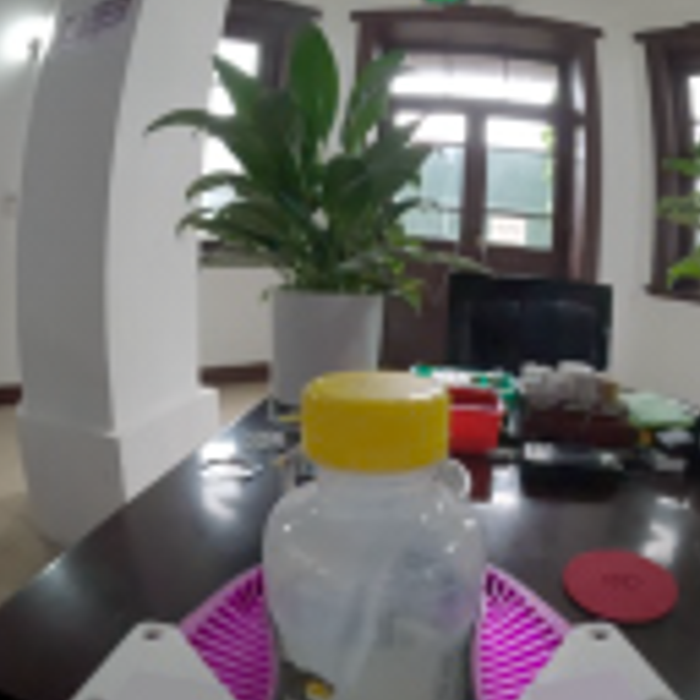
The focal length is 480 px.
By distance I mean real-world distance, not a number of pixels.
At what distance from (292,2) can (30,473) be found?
361.6 centimetres

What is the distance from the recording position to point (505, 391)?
0.588m

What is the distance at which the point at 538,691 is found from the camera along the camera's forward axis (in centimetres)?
7.0

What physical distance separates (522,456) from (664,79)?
381.1 cm

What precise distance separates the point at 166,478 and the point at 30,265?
112.4 centimetres

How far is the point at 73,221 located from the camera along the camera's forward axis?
1091mm

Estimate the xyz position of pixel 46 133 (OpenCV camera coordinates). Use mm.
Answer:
(-887, -637, 1072)

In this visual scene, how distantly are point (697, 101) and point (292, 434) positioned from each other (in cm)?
406.8

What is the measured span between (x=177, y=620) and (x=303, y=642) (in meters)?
0.184

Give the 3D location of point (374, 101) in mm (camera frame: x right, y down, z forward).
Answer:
(29, -321, 557)

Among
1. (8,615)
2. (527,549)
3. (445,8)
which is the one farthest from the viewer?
(445,8)

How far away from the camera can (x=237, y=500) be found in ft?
1.256

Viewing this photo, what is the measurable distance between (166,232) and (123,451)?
64.3 centimetres

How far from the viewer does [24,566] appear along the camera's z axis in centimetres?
110.0

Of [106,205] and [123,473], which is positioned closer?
[106,205]

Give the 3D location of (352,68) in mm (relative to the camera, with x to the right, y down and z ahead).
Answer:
(2, -2195, 3263)

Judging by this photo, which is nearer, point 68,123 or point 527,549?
point 527,549

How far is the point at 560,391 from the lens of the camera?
1.875 ft

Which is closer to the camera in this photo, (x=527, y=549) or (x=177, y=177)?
(x=527, y=549)

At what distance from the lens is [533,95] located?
11.091 ft

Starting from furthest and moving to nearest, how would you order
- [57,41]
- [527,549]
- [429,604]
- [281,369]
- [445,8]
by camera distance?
[445,8]
[57,41]
[281,369]
[527,549]
[429,604]

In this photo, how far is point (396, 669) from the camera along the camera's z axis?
93 millimetres

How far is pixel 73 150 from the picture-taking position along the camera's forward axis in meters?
1.059
